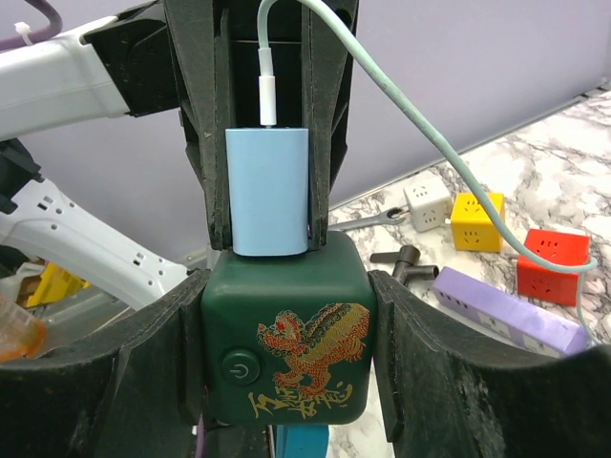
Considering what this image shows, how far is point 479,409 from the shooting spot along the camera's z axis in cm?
5.6

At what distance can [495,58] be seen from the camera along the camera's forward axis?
0.65 meters

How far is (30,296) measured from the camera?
1.70 metres

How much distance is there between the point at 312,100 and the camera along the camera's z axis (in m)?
0.13

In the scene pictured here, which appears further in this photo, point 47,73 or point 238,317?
point 47,73

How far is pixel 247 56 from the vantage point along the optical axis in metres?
0.16

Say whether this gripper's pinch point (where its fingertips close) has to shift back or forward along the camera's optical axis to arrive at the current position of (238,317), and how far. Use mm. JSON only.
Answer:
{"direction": "back", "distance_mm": 35}

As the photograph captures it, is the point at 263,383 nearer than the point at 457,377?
No

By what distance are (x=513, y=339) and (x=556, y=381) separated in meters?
0.42

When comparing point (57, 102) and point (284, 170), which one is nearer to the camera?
point (284, 170)

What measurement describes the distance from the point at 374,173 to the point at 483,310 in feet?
1.31

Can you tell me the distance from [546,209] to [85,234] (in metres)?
0.58

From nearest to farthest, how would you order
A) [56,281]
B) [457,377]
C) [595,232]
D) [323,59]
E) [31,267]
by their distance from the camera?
1. [457,377]
2. [323,59]
3. [595,232]
4. [56,281]
5. [31,267]

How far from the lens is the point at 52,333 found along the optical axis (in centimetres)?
74.9

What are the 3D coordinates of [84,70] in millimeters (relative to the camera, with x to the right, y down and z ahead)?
(-147, -106, 243)

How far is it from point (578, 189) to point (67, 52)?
0.61 m

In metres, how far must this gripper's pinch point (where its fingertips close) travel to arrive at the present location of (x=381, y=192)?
0.56

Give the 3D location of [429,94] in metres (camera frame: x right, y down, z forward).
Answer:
(0.216, -0.243, 0.665)

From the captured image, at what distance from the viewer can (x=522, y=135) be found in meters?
0.65

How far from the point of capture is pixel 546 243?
16.24 inches

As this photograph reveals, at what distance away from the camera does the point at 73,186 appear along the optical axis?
64.8 centimetres

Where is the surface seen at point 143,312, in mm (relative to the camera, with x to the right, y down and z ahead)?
(-44, 22, 100)

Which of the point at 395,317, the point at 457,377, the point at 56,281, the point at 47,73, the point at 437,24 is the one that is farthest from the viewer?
the point at 56,281

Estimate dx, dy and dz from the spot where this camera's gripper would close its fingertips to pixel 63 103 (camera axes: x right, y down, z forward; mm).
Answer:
(-168, -110, 114)

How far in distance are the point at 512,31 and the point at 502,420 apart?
746 millimetres

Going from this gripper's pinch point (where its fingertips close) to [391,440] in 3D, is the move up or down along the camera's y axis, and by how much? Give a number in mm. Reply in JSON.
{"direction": "down", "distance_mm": 44}

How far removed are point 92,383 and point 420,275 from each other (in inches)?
18.43
